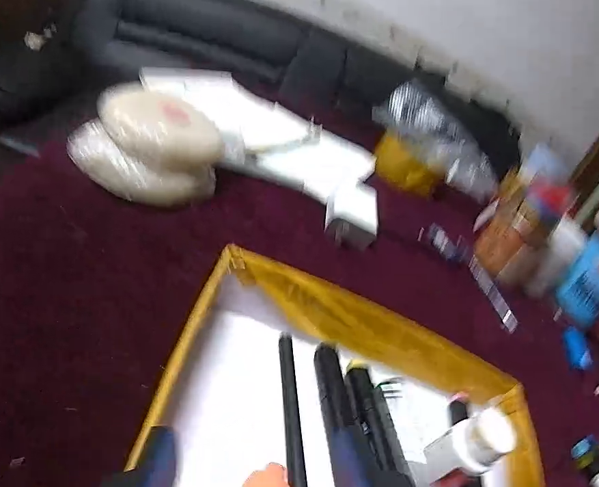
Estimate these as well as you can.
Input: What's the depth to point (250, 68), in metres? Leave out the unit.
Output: 1.352
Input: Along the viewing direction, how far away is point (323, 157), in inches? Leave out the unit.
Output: 20.6
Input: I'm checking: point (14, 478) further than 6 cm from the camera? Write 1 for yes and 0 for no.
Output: 1
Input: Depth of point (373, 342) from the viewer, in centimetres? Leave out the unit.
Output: 25.9
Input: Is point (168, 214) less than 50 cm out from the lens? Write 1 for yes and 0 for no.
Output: 1
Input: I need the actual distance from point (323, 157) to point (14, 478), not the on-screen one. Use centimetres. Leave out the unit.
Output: 47.1
